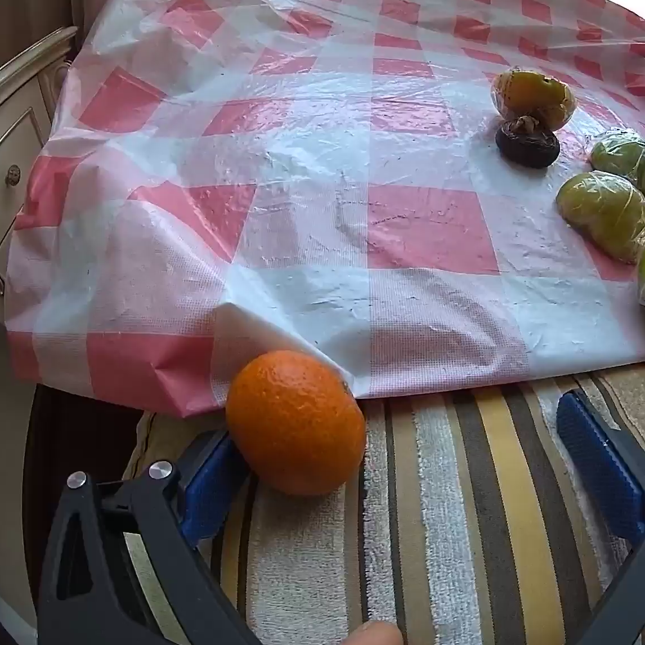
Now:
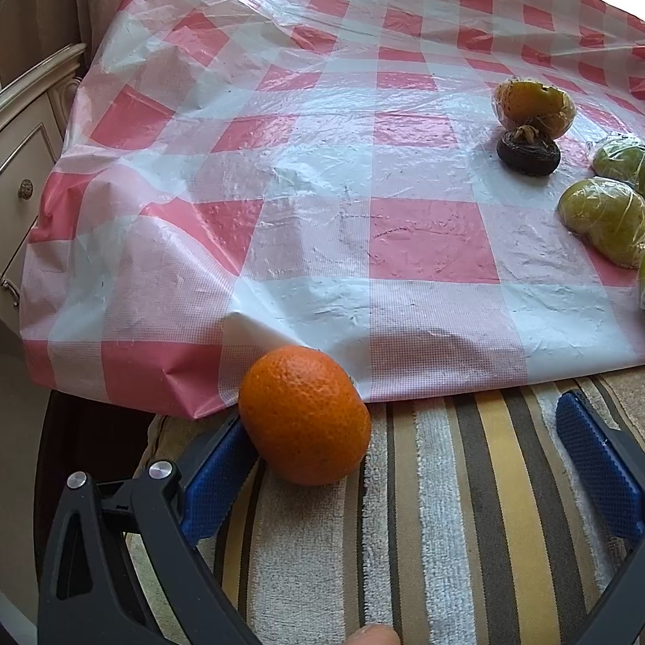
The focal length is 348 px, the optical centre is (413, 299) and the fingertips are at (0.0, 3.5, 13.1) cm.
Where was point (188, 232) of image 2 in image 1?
[178, 217]
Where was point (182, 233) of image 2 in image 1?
[172, 219]
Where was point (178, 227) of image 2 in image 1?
[168, 212]
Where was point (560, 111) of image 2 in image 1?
[560, 103]
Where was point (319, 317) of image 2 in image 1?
[316, 308]
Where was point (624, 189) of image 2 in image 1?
[624, 184]
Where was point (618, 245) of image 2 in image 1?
[617, 239]
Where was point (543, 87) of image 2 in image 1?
[545, 79]
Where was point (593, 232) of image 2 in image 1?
[592, 226]
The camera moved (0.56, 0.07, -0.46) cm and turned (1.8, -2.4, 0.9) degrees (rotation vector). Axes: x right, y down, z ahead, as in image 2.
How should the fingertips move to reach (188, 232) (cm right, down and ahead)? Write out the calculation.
Same point in image 1: (178, 217)
Lens distortion: too large to triangulate
Estimated depth ≈ 12.5 cm
Right of the camera ≈ -9.7 cm
Down from the camera ≈ -2.9 cm
Offset = (right, down, depth) - fingertips = (-9.7, -2.9, 12.5) - (0.0, 3.5, 13.1) = (-9.7, -6.4, -0.6) cm
Would the fingertips close on that exact spot? no
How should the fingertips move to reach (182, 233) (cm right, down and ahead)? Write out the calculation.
Same point in image 1: (172, 219)
Lens distortion: too large to triangulate
Estimated depth ≈ 11.8 cm
Right of the camera ≈ -9.5 cm
Down from the camera ≈ -2.7 cm
Offset = (right, down, depth) - fingertips = (-9.5, -2.7, 11.8) - (0.0, 3.5, 13.1) = (-9.5, -6.2, -1.3) cm
Would the fingertips close on that exact spot? no
